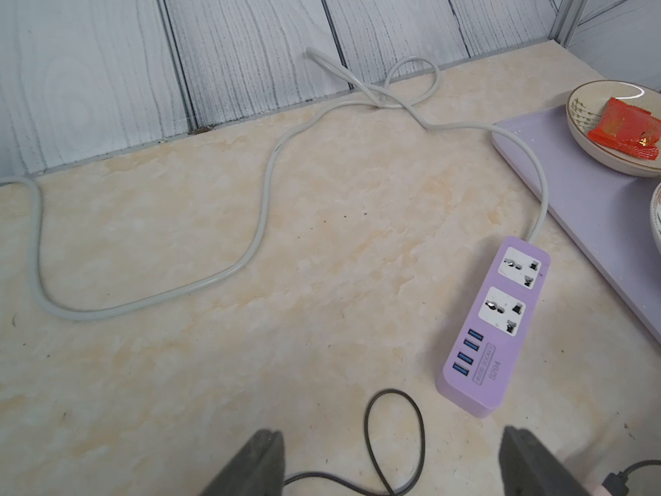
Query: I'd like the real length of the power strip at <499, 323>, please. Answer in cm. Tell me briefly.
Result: About 15.3 cm, I think.
